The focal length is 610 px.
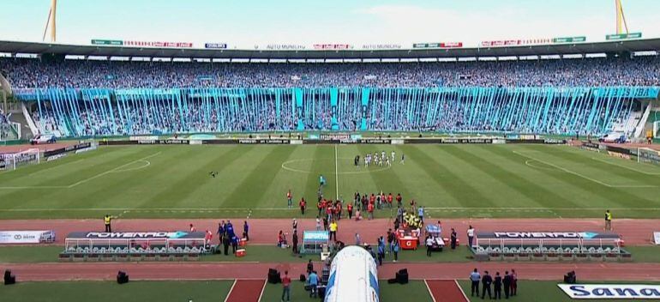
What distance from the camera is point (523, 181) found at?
47.1 m

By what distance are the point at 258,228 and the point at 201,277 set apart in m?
8.26

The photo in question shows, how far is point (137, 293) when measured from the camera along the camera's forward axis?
22.6m

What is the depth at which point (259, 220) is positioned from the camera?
34719 millimetres

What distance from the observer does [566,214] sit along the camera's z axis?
1407 inches

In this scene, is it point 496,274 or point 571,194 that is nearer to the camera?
point 496,274

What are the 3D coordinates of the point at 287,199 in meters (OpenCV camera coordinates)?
(-2.80, 3.20, 40.38)

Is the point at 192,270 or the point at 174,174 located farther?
the point at 174,174

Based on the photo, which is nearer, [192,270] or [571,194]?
[192,270]

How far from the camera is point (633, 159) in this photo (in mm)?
60781

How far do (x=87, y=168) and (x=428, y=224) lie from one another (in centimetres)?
3560

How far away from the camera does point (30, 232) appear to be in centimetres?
2988

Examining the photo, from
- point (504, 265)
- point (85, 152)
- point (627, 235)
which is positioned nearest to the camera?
point (504, 265)

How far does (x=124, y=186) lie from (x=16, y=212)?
30.7 ft

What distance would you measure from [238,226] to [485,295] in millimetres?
15108

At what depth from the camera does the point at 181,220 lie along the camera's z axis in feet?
115

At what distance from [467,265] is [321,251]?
6.48 meters

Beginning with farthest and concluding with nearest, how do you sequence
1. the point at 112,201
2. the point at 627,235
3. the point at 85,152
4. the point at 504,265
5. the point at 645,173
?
the point at 85,152, the point at 645,173, the point at 112,201, the point at 627,235, the point at 504,265

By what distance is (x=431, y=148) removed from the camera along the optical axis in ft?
238

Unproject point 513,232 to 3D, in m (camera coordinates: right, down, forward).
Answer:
(8.38, 3.73, 27.88)

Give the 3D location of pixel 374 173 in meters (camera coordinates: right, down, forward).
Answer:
(3.70, 1.90, 51.31)

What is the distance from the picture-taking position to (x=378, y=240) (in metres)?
28.4

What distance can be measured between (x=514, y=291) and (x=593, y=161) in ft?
135
